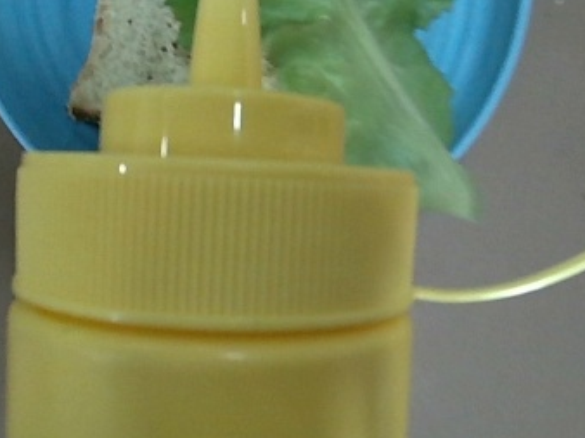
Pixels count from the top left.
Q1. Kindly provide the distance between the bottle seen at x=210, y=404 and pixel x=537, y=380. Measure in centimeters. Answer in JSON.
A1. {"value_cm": 23.7}

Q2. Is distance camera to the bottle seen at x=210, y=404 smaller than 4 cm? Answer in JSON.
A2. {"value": false}

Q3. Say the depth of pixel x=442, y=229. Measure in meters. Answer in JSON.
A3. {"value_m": 0.269}

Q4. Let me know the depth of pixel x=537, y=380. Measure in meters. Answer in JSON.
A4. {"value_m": 0.277}

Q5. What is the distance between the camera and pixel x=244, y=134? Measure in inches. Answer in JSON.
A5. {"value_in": 3.3}

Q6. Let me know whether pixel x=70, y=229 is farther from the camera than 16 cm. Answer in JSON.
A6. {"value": false}

